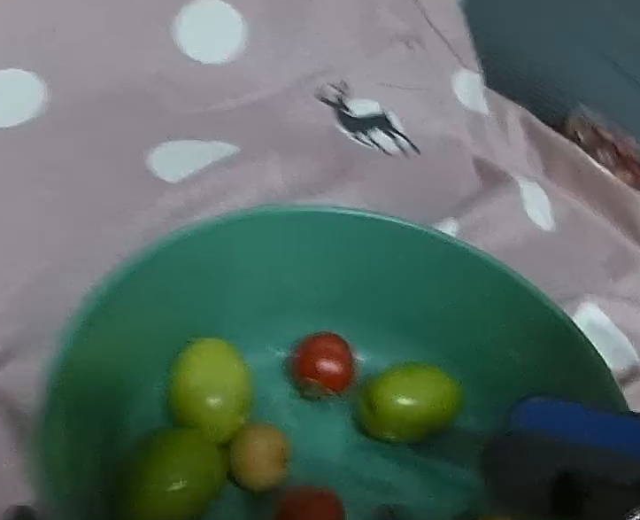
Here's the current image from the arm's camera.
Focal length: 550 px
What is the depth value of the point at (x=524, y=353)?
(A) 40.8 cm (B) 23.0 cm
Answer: B
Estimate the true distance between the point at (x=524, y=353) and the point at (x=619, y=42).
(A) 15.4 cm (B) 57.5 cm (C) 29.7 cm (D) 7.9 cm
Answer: B
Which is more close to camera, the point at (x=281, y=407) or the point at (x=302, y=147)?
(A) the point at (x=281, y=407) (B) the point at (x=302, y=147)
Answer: A
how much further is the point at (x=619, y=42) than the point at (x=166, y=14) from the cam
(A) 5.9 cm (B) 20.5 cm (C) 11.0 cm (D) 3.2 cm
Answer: C
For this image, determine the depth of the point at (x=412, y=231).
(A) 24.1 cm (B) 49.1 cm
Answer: A
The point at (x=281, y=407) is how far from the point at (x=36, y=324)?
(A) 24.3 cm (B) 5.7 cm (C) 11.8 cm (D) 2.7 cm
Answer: C
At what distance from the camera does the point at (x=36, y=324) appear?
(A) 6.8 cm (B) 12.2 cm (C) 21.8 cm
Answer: C
